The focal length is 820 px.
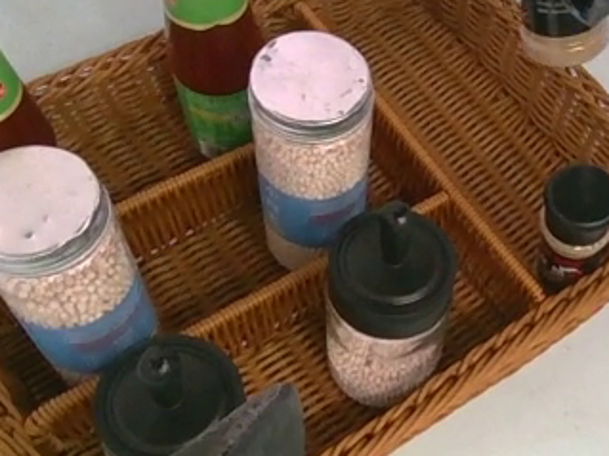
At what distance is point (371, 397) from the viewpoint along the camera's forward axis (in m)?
0.45

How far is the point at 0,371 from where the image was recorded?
443 millimetres

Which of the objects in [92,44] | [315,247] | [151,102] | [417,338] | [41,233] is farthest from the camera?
[92,44]

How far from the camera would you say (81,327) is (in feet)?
1.32

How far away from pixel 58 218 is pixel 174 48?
0.469 ft

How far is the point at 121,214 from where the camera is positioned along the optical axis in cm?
48.0

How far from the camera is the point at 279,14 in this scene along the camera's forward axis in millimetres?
564

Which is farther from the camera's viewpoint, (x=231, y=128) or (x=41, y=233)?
(x=231, y=128)

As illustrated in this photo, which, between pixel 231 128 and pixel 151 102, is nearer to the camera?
pixel 231 128

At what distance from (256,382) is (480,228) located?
156mm

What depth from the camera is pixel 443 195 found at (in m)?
0.48

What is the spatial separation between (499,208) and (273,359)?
7.01 inches

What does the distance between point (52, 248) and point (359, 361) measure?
0.508ft

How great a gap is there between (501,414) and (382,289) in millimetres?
143

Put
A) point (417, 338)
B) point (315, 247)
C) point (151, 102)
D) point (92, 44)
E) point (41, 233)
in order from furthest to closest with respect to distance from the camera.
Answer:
1. point (92, 44)
2. point (151, 102)
3. point (315, 247)
4. point (417, 338)
5. point (41, 233)

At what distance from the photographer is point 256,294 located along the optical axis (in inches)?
17.66

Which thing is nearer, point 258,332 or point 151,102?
point 258,332

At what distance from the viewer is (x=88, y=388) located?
422mm

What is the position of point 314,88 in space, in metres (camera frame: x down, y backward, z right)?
(-0.064, -0.396, 0.007)

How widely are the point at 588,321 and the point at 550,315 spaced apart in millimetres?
82

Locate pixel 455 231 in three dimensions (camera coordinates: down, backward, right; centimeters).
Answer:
(0.2, -49.4, 9.2)

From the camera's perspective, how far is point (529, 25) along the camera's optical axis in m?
0.33

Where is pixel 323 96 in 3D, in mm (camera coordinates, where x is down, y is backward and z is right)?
(-60, -394, 11)
